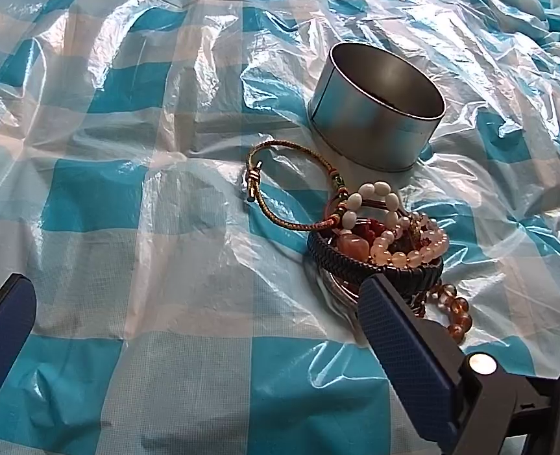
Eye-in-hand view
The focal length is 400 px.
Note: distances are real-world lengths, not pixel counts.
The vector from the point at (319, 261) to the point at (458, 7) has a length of 53.4 cm.
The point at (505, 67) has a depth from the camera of 43.6 cm.
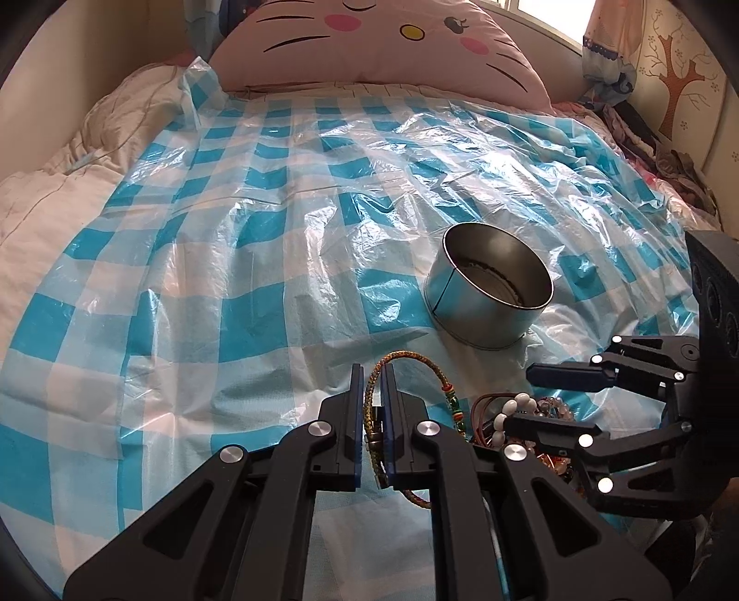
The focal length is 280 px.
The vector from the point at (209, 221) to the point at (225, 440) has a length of 20.5 cm.
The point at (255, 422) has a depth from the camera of 14.9 cm.
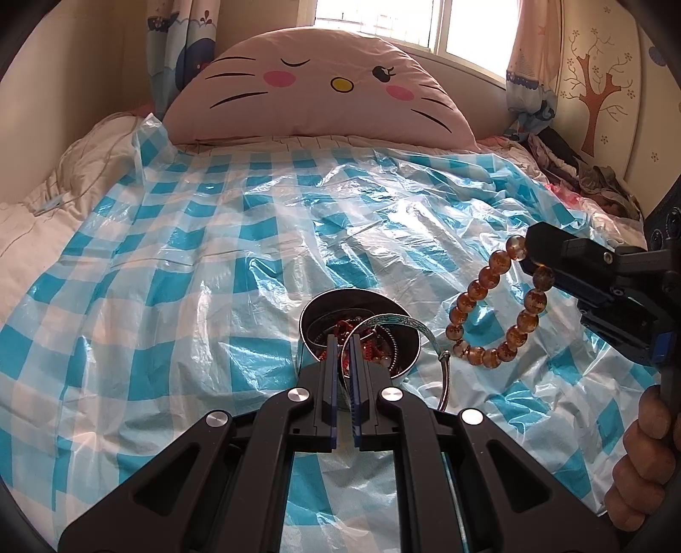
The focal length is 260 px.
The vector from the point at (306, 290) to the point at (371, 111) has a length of 70.6 cm.
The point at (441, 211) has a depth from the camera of 46.4 cm.
